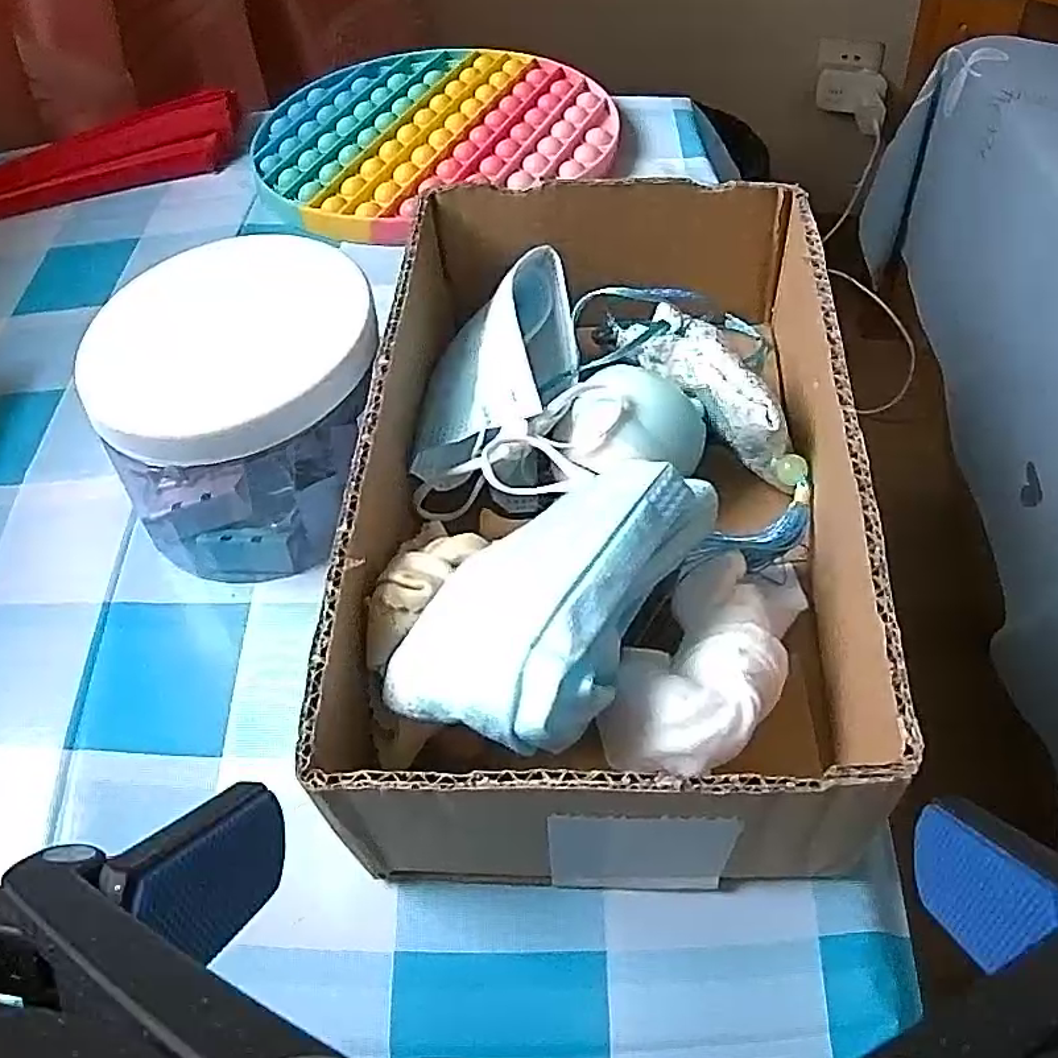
**Suppose the image is rotated 180 degrees. Which of the tasselled sachet located at column 728, row 385 or the pale blue face mask located at column 558, row 616 would end up nearer the bottom edge?**
the tasselled sachet

**If I exchange the positions of the tasselled sachet located at column 728, row 385 and the pale blue face mask located at column 558, row 616, which way does the tasselled sachet located at column 728, row 385 travel in this photo, left or right?**
left

**Moving the center of a region of interest from the pale blue face mask located at column 558, row 616 over to the tasselled sachet located at column 728, row 385, is the horizontal move to the right or left?**
right

**Would turning the camera left swing it toward or away from the cardboard box located at column 847, row 511?**
away from

